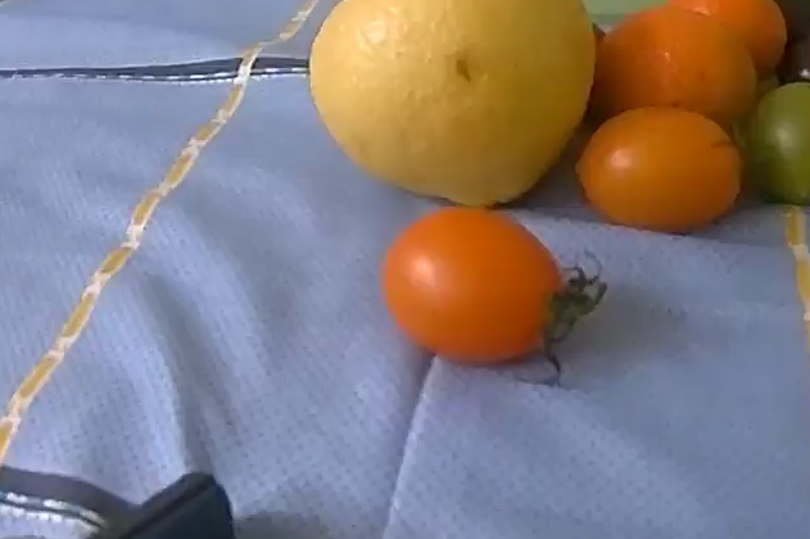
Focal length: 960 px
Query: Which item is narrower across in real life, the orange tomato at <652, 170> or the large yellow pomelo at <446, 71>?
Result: the orange tomato
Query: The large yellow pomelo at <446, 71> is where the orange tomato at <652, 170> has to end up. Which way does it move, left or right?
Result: left
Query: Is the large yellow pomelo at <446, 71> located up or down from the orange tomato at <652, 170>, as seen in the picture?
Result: up
